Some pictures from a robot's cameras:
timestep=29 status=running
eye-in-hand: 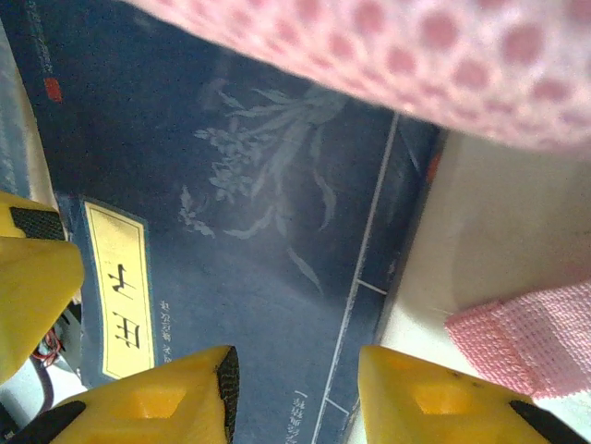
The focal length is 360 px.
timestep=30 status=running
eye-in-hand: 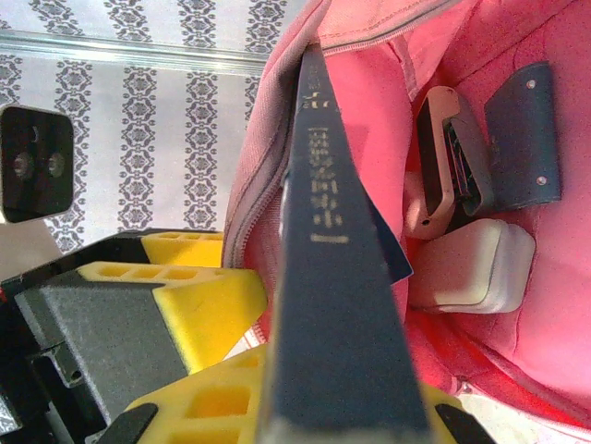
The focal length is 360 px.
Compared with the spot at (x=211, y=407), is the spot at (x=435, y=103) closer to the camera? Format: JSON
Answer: {"answer": false}
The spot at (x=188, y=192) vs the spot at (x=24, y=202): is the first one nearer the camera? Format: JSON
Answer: {"answer": false}
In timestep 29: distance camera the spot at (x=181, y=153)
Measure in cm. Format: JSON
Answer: {"answer_cm": 10.6}
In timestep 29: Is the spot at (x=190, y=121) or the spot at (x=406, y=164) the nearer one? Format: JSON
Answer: {"answer": "spot at (x=406, y=164)"}
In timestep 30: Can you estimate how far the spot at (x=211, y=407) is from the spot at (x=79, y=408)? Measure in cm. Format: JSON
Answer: {"answer_cm": 9.3}
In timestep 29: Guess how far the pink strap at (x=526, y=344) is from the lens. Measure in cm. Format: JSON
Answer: {"answer_cm": 8.8}
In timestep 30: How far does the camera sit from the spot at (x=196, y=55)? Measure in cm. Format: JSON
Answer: {"answer_cm": 82.1}
